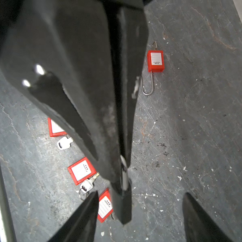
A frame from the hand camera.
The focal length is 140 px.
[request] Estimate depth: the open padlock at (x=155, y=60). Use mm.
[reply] 329 millimetres
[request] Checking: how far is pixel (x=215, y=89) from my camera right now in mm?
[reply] 344 millimetres
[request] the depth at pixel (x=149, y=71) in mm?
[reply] 341 millimetres
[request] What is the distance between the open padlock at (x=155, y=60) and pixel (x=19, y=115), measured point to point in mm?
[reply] 325 millimetres
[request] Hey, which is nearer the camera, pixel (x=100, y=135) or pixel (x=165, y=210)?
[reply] Pixel (x=100, y=135)
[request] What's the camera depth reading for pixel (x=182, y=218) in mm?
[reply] 300 millimetres
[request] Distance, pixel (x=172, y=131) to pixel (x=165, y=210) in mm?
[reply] 172 millimetres
